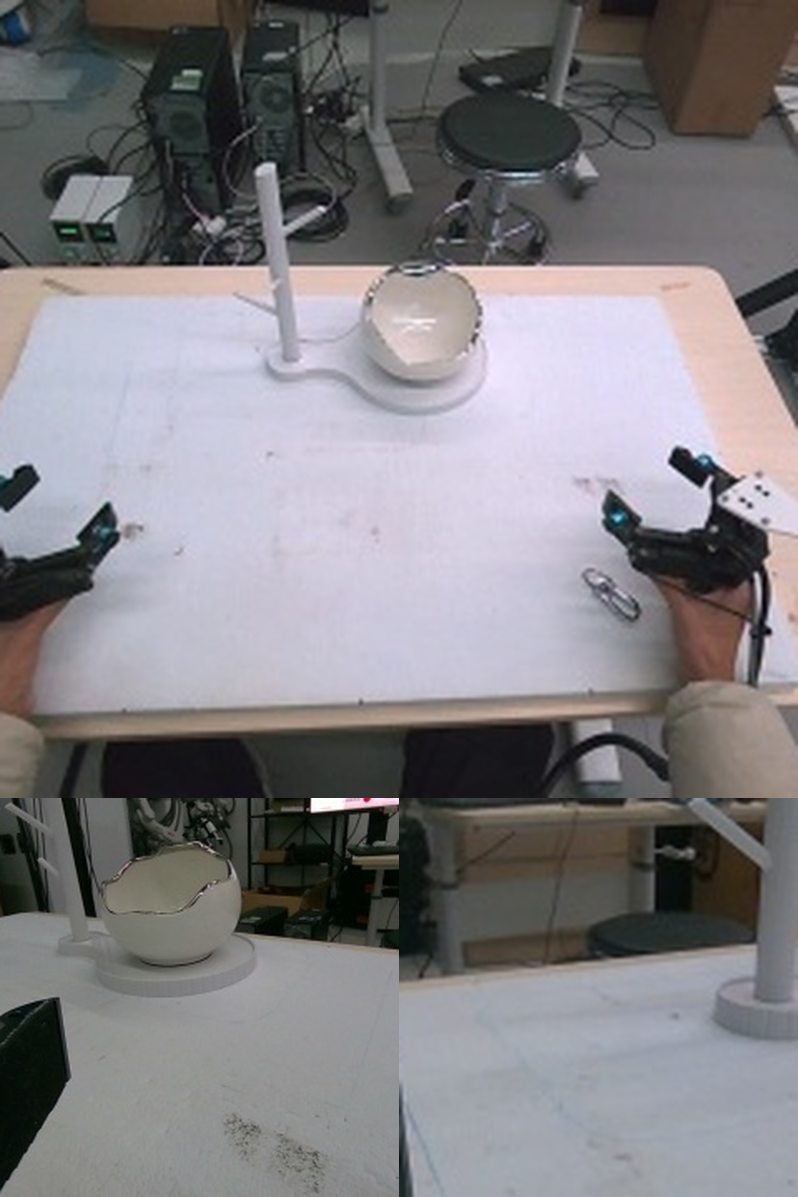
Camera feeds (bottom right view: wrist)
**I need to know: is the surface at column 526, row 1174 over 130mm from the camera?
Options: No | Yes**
Yes

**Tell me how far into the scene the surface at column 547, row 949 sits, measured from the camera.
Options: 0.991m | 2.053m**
2.053m

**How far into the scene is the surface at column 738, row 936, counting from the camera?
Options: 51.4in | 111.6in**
51.4in

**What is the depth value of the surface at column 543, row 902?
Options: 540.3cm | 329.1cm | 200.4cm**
200.4cm

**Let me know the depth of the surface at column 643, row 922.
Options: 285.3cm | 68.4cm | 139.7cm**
139.7cm

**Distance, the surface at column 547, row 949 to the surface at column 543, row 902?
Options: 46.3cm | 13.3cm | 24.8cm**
13.3cm

